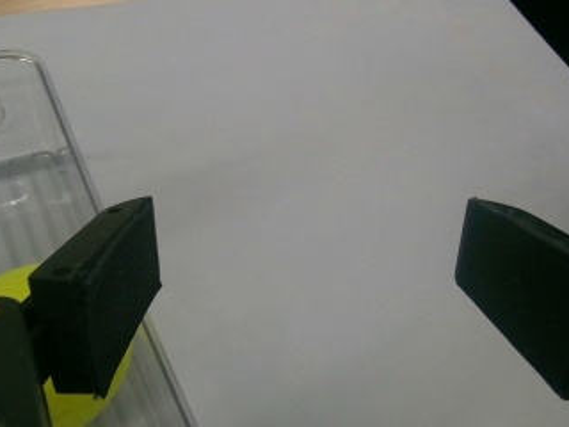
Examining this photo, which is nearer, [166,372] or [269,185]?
[166,372]

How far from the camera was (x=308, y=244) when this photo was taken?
25.7cm

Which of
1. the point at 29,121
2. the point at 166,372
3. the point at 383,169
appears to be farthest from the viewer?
the point at 383,169

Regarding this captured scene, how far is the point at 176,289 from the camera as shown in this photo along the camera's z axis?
0.21 metres

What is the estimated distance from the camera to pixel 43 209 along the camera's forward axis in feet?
0.68

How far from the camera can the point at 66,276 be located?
0.06m

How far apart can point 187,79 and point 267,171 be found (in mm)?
92

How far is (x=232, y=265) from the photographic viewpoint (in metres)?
0.23

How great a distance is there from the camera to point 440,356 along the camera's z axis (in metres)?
0.26

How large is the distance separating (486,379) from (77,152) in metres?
0.30

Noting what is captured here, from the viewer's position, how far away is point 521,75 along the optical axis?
448 mm

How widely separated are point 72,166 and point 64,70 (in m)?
0.07

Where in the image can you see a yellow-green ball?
(75, 410)

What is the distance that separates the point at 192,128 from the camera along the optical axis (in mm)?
263

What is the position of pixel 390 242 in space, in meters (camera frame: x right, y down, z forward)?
(0.076, 0.021, 0.282)

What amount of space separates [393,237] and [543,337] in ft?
0.69

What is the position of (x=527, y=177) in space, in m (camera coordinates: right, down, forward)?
(0.229, -0.035, 0.373)

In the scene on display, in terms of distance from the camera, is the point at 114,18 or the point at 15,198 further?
the point at 114,18
